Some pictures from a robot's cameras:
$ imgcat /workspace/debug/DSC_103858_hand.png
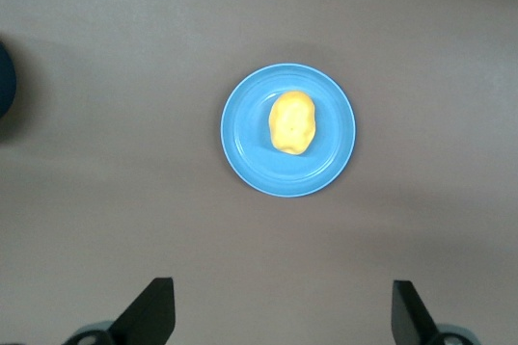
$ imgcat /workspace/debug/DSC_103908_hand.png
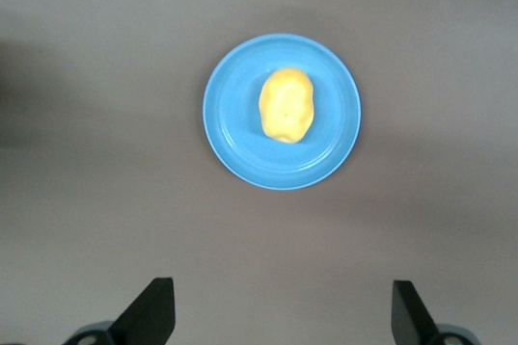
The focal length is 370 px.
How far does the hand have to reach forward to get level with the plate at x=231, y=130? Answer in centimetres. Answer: 33.4
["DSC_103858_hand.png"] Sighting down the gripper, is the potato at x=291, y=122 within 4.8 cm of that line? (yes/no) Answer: No.
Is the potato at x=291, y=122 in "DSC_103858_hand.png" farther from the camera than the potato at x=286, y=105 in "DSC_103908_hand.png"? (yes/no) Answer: Yes.
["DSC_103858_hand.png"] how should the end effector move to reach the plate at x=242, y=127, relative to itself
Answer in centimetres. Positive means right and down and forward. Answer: [-8.9, -5.1, +40.9]
